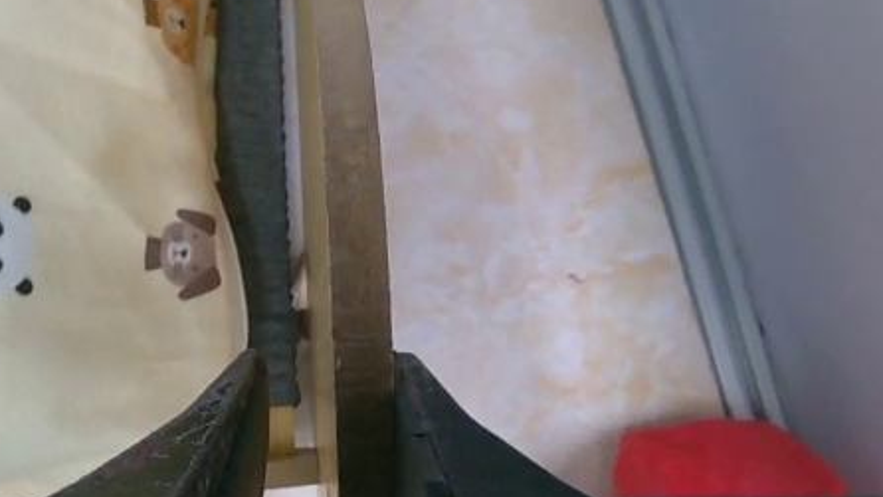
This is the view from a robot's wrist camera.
Input: fingers to the light-yellow wooden headboard at (345, 175) how far
(a) 0.02 m
(b) 0.04 m
Output: (b) 0.04 m
